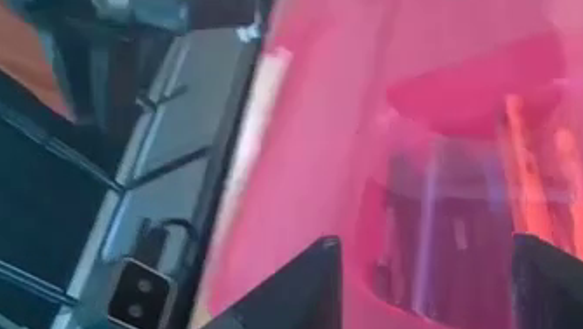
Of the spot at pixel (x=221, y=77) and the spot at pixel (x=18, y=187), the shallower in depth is the spot at pixel (x=221, y=77).
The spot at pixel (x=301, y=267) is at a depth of 0.09 metres.
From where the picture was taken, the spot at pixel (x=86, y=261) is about 2.24 metres away.
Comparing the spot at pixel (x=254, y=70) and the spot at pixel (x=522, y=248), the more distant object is the spot at pixel (x=254, y=70).
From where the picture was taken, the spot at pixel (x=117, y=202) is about 2.31 metres away.
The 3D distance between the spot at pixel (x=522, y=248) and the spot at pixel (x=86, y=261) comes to 2.32 metres.
